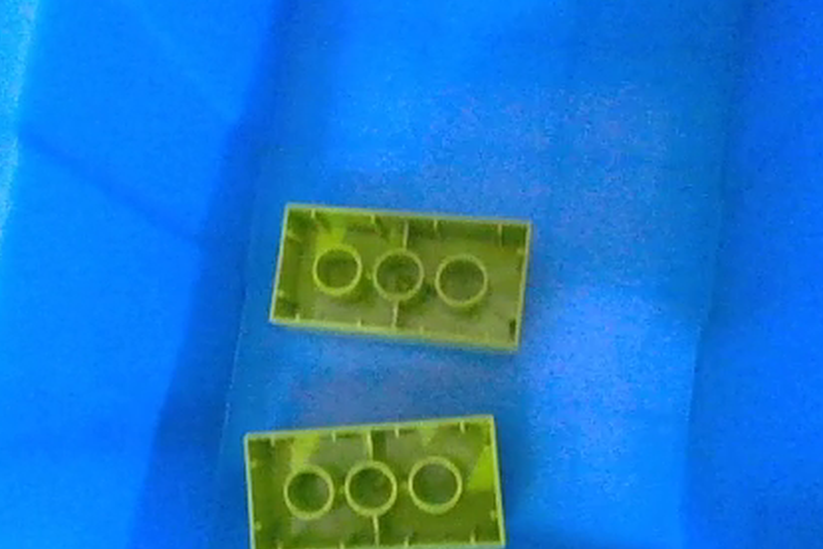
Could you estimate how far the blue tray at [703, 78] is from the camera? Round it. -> around 21 cm
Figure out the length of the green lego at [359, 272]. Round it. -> around 6 cm
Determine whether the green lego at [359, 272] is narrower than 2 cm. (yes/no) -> no
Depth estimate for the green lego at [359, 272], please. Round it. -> around 20 cm
